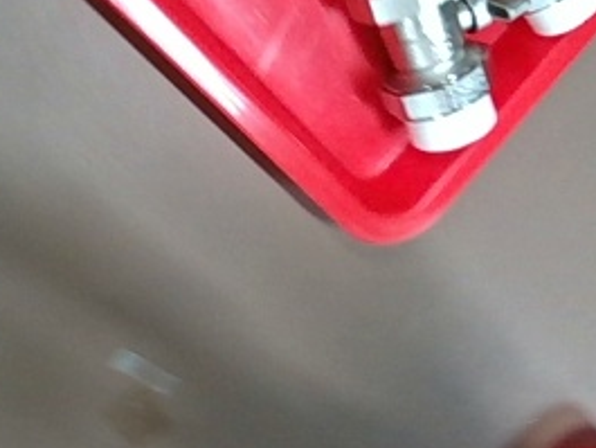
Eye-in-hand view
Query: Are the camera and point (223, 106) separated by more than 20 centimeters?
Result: yes
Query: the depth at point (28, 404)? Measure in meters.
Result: That's 0.398 meters.
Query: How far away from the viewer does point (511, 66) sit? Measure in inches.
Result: Close to 17.0 inches.
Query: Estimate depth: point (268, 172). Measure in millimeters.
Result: The camera is 412 millimeters from point (268, 172).
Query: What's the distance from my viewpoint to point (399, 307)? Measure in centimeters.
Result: Point (399, 307) sits about 47.1 centimeters away.
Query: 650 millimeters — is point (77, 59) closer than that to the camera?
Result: yes
